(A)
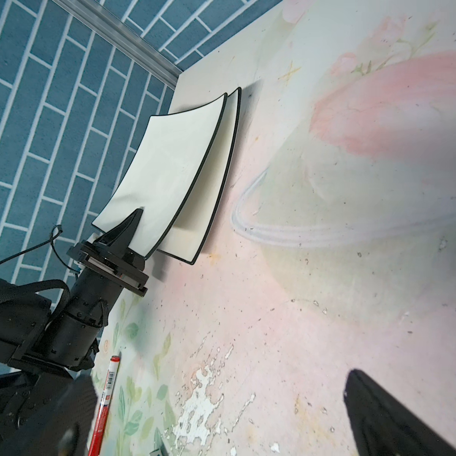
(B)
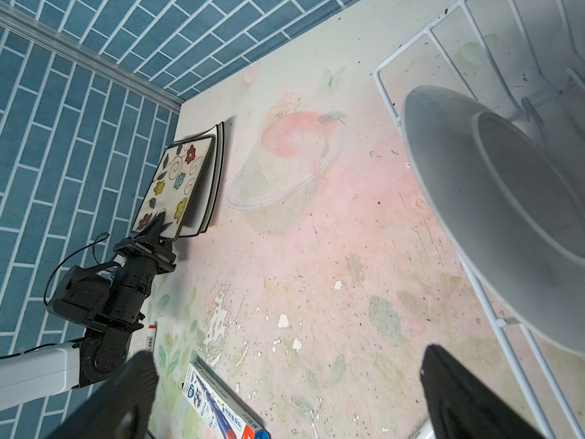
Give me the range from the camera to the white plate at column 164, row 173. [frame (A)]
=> Somewhere near 38.2 cm.
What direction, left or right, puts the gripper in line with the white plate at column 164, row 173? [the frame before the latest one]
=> That's left.
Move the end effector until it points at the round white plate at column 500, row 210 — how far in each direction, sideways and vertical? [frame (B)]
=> Needs 11.3 cm to the right and 1.3 cm up to point at the round white plate at column 500, row 210.
